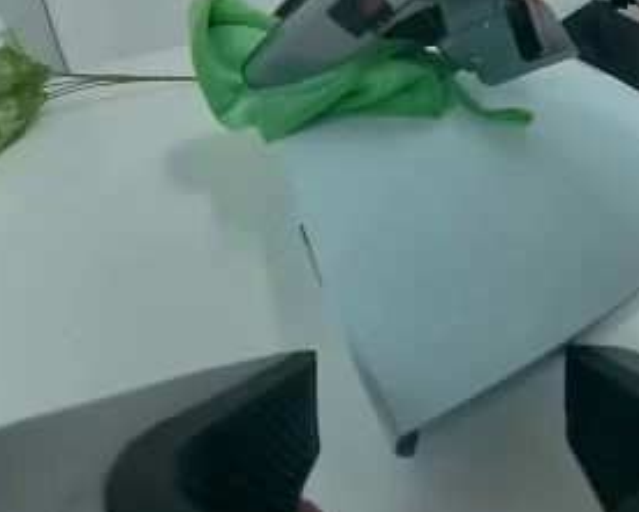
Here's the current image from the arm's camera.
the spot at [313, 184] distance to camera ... 16.6 centimetres
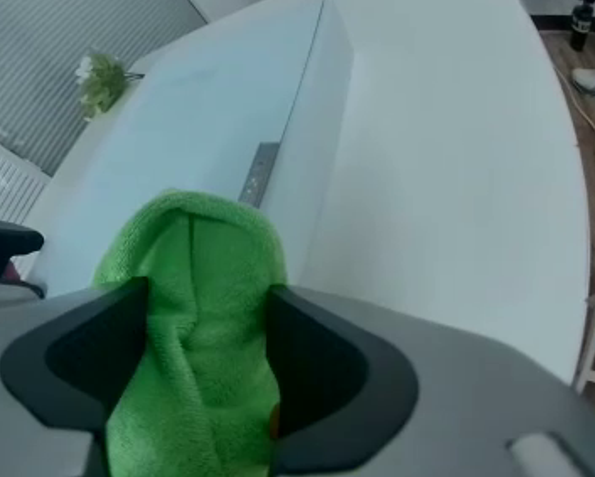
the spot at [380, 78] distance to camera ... 18.0 centimetres
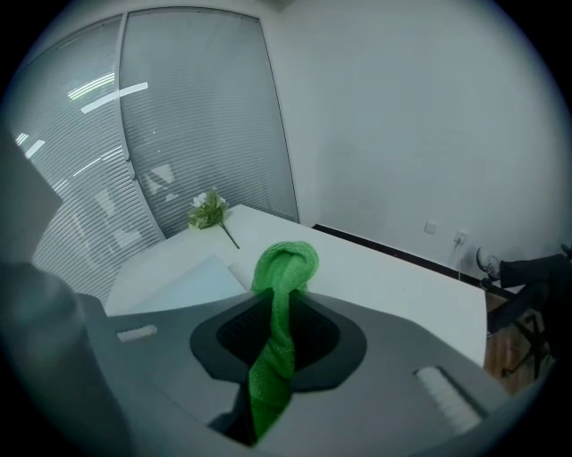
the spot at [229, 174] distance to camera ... 79.8 centimetres
